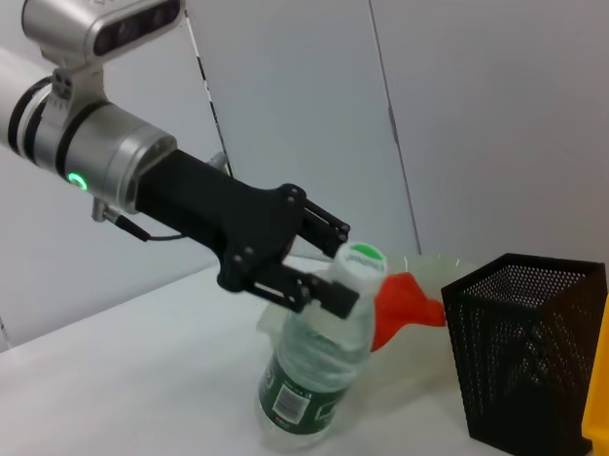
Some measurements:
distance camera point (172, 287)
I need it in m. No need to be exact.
0.93 m.
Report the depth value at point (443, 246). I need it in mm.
679 mm.
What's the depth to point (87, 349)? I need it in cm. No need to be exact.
76 cm.
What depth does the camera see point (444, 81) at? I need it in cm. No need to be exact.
60 cm.
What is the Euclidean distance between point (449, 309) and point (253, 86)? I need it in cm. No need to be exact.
58 cm.
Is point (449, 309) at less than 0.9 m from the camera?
Yes.
